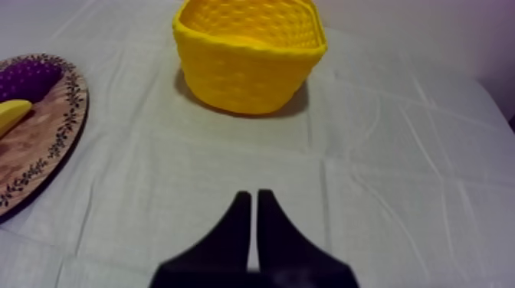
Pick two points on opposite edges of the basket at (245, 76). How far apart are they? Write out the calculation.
Actual size ~ 16.0 cm
Edge pixels: (179, 57), (322, 57)
Size in the image = 322 - 179 = 143 px
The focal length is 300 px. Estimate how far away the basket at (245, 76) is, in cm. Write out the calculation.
Depth = focal length * actual size / size in the image = 300 * 16.0 / 143 = 33.6 cm
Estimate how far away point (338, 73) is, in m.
0.490
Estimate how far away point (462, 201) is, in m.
0.360
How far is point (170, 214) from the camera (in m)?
0.268
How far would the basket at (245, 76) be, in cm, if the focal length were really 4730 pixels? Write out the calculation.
Depth = focal length * actual size / size in the image = 4730 * 16.0 / 143 = 529.2 cm
